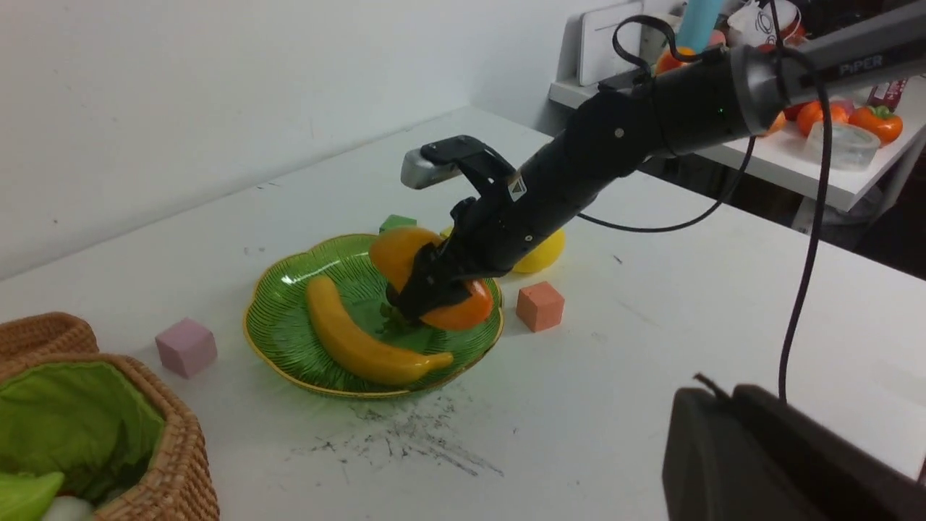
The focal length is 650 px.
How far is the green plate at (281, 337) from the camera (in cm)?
64.2
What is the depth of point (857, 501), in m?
0.083
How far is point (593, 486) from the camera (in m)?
0.518
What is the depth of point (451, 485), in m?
0.510
